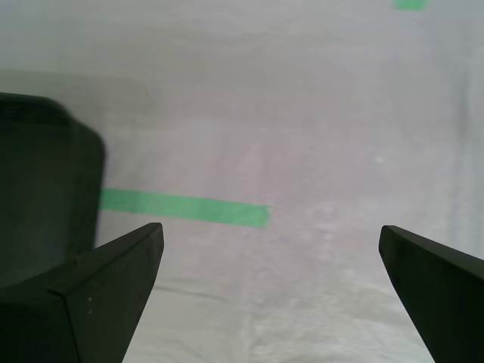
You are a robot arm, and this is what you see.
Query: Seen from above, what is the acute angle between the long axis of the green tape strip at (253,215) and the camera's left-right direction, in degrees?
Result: 7
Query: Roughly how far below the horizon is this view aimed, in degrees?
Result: 86
